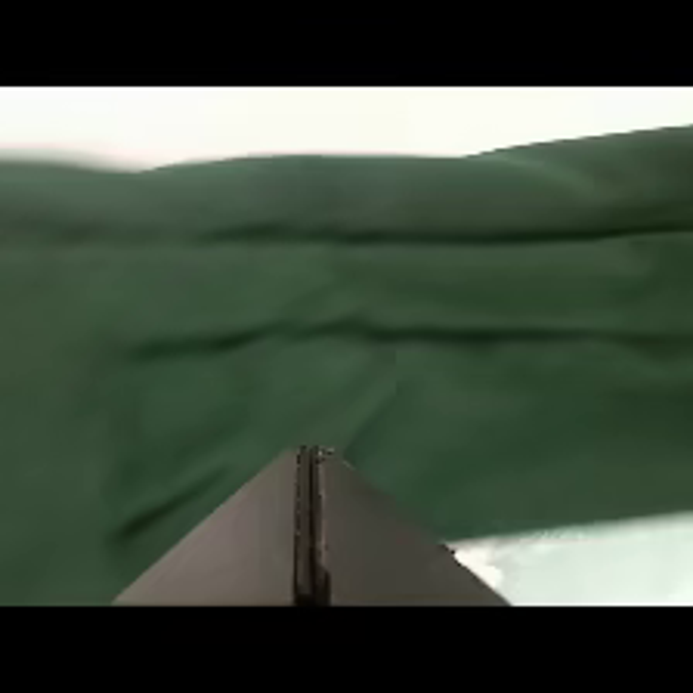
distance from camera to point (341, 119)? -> 34.3 centimetres.
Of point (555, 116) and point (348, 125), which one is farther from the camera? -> Point (555, 116).
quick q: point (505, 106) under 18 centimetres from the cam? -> No.
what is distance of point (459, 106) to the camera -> 38.7 centimetres.
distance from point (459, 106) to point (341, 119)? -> 8.0 centimetres.
